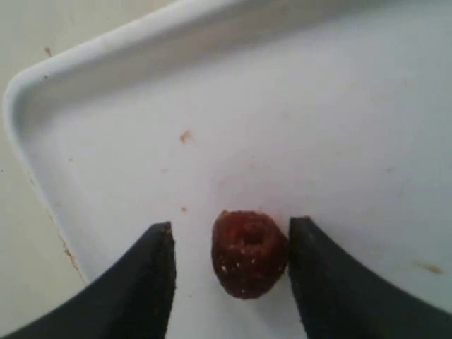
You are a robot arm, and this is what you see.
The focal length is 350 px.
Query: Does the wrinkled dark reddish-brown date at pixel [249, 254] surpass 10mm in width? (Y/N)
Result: Y
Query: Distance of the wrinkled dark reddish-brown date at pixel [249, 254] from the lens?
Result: The depth is 11.2cm.
